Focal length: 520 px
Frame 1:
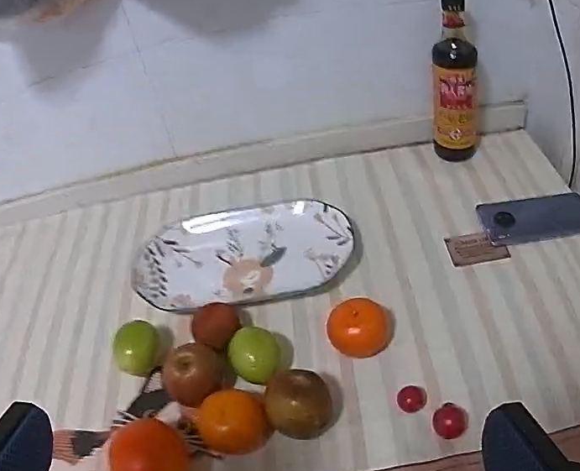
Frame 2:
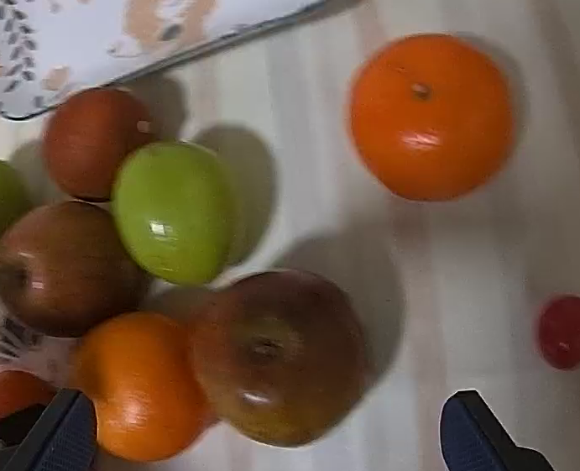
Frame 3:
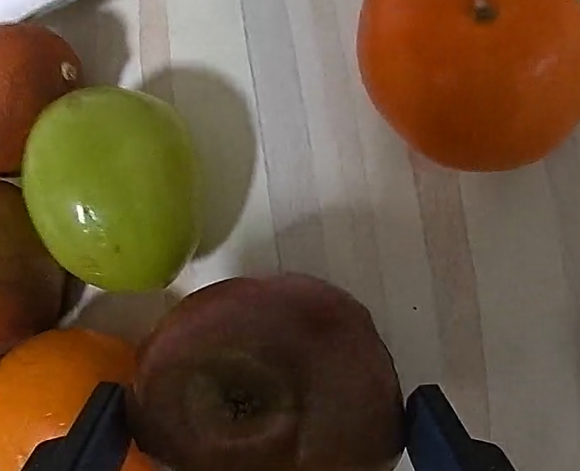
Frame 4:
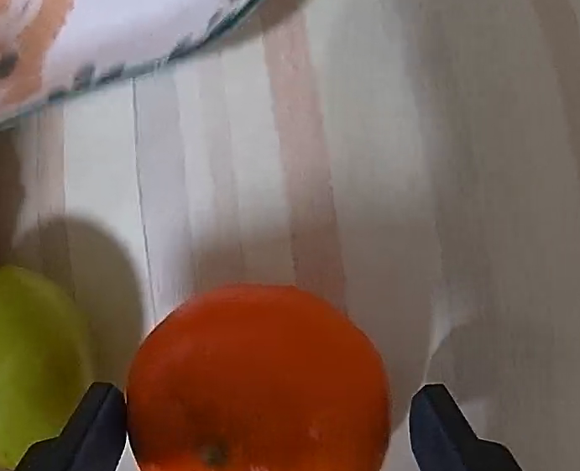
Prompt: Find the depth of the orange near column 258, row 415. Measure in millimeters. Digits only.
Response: 95

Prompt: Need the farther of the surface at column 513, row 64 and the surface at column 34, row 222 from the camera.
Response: surface at column 34, row 222

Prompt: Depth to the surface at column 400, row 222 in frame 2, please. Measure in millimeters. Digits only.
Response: 206

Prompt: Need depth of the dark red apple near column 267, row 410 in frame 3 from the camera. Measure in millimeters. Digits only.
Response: 90

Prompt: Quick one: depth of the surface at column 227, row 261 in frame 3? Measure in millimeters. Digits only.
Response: 161

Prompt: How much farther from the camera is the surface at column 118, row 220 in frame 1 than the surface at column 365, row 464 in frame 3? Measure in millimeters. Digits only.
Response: 659

